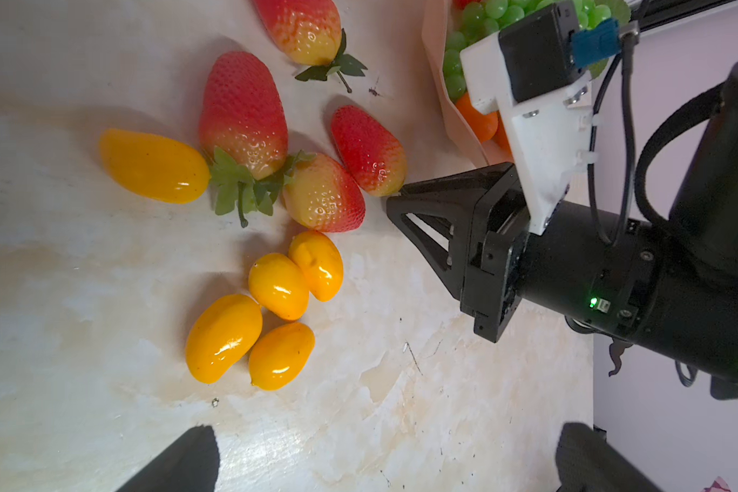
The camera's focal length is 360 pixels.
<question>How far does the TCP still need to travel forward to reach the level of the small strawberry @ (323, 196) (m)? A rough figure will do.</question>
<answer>I'd say 0.12 m.</answer>
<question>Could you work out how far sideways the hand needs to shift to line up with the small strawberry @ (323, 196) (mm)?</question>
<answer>Around 31 mm to the left.</answer>
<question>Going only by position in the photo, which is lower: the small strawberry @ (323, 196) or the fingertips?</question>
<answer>The fingertips are lower in the photo.</answer>
